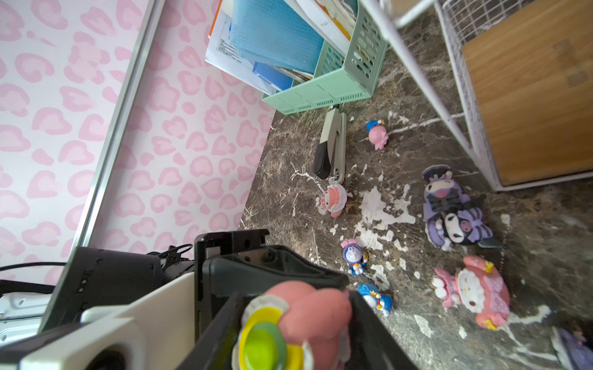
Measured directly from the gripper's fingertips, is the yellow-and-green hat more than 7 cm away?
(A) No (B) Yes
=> (A) No
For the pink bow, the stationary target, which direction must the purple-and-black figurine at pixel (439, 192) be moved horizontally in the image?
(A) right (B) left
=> (B) left
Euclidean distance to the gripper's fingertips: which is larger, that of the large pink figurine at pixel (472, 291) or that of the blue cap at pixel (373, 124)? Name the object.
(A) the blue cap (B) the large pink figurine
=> (A) the blue cap
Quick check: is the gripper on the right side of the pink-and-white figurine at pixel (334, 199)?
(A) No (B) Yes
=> (A) No
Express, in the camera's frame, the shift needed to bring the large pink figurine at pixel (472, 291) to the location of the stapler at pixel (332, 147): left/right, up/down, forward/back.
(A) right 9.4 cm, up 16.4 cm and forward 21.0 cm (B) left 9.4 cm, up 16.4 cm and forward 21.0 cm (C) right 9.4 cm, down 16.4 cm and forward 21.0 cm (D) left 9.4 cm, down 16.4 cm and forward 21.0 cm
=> (B) left 9.4 cm, up 16.4 cm and forward 21.0 cm
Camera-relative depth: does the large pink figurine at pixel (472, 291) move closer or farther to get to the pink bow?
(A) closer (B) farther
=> (B) farther
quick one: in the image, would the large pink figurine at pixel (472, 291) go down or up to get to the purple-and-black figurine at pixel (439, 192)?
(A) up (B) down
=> (A) up
